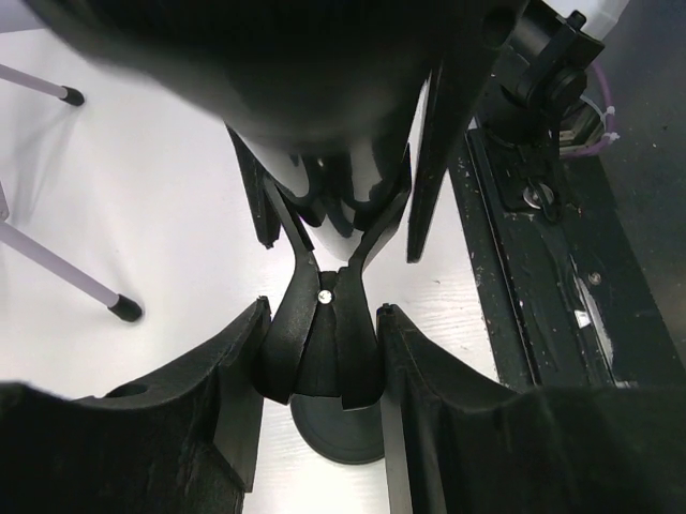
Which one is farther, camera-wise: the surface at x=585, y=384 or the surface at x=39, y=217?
The surface at x=39, y=217
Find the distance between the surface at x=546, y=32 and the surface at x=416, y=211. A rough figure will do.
0.29 m
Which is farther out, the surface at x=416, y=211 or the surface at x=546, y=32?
The surface at x=546, y=32
